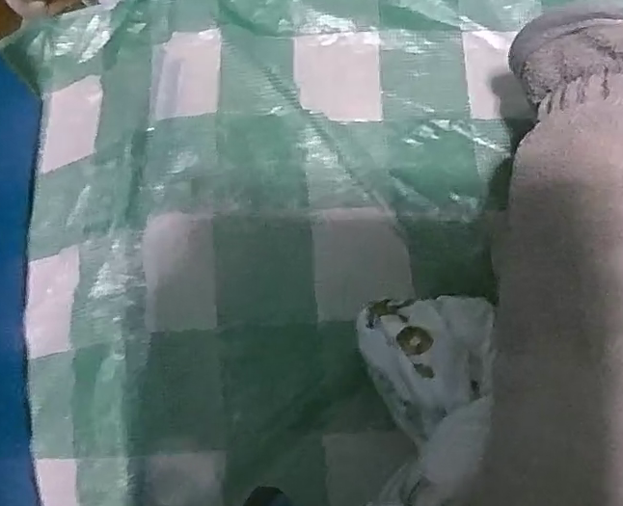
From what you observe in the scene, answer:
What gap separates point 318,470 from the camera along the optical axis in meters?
0.161

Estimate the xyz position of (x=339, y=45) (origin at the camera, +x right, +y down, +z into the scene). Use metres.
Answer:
(0.007, -0.073, 0.201)

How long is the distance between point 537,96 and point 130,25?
154 millimetres

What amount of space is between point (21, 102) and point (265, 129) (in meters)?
0.103

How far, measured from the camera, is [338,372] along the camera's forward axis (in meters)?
0.171

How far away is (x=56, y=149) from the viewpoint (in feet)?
0.703

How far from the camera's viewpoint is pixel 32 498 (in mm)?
172

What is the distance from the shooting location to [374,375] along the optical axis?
15.6 centimetres

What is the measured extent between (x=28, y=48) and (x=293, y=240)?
15.7 centimetres

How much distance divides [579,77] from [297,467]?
0.132 meters

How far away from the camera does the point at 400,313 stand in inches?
6.11

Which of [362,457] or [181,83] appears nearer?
[362,457]

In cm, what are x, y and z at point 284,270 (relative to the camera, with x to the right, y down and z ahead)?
(-0.8, 0.5, 18.0)

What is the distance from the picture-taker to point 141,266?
0.589 ft

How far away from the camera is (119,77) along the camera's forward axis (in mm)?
209

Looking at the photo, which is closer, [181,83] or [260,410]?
[260,410]

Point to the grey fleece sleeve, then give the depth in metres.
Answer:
(617,417), 0.100 metres
